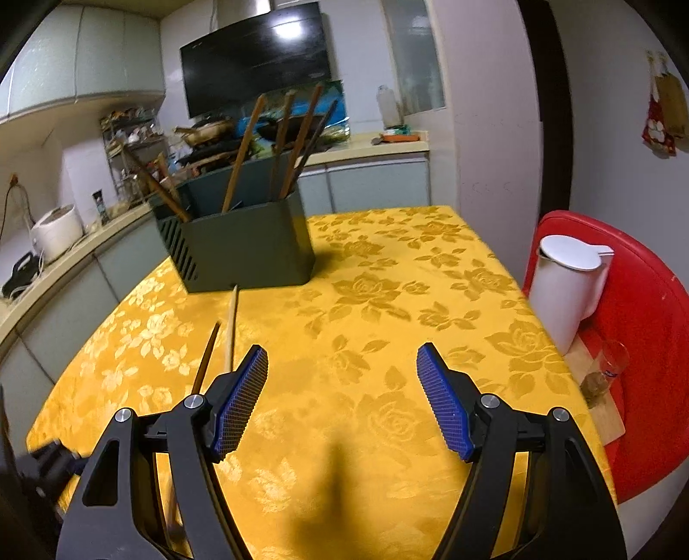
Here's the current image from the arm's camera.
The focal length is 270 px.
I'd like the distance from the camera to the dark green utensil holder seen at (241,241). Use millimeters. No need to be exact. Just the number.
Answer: 310
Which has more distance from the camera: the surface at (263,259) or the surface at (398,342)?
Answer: surface at (263,259)
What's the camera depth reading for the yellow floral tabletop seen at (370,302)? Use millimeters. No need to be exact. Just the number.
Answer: 289
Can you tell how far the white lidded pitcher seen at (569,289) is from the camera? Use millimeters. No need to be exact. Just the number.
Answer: 332
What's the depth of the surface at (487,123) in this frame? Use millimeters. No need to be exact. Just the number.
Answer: 564
